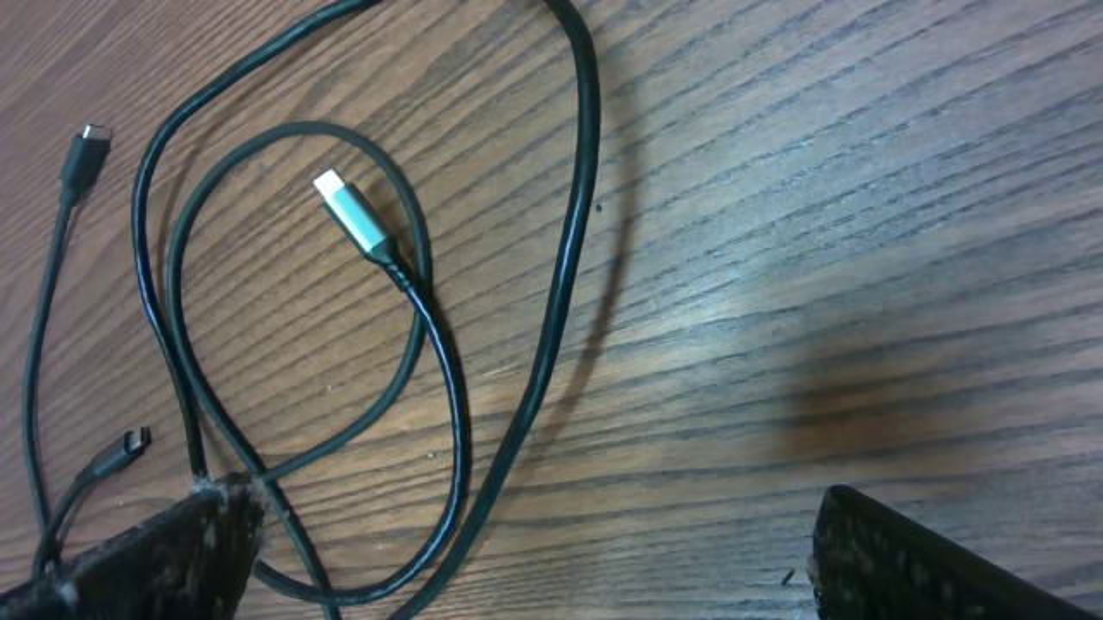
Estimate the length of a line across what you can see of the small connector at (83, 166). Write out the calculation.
Real size ≈ 3.5 cm
Edges: (72, 198), (97, 126)
Size in the image = √((97 - 72)² + (198 - 126)²) = 76 px
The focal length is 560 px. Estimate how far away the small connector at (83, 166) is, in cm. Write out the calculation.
Distance = focal length × real size / size in the image = 560 × 3.5 / 76 = 25.8 cm
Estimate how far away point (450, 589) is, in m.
0.173
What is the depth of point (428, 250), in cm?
17.8
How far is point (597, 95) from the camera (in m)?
0.148
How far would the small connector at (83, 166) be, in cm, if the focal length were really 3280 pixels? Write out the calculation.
Distance = focal length × real size / size in the image = 3280 × 3.5 / 76 = 151.1 cm
